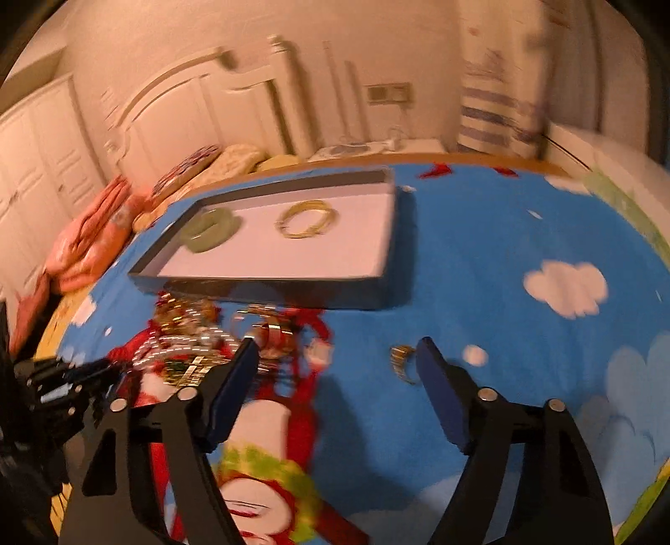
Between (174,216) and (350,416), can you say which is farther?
(174,216)

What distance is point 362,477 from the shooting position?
0.100m

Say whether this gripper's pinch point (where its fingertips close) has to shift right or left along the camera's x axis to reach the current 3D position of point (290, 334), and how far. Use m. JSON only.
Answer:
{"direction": "left", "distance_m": 0.033}

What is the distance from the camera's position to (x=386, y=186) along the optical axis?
27.6 cm

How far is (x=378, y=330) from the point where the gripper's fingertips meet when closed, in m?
0.042

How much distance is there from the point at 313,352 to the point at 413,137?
1.024 m

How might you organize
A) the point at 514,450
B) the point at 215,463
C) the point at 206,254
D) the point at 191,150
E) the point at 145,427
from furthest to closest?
the point at 191,150, the point at 206,254, the point at 215,463, the point at 514,450, the point at 145,427

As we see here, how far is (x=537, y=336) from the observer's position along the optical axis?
12.7 cm

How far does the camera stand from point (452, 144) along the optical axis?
0.879 metres

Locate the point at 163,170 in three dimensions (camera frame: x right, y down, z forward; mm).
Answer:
(-1076, -662, 1238)

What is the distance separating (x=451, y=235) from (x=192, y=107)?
4.428 ft

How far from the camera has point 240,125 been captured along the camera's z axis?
985mm

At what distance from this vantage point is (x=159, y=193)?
85.7 cm

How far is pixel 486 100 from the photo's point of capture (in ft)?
1.586

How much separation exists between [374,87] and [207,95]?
769mm

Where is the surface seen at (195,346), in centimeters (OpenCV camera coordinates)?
(-10.5, 5.2, 16.6)

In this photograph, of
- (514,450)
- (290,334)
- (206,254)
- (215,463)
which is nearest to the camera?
(514,450)

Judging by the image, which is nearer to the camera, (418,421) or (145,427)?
(145,427)

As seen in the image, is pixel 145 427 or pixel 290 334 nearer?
pixel 145 427

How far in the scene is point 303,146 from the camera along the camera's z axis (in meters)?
1.004

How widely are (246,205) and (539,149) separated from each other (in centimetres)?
57.6

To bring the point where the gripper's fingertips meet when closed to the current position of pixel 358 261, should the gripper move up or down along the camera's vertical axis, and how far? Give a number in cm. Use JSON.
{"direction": "up", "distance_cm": 4.9}

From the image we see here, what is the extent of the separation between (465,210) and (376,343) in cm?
17.2

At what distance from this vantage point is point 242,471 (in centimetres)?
10.9

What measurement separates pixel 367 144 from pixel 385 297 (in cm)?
93.4

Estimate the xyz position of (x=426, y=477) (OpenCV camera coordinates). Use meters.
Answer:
(0.043, 0.098, 0.092)

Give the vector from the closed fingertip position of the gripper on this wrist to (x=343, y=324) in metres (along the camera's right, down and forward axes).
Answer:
(0.003, -0.004, 0.043)
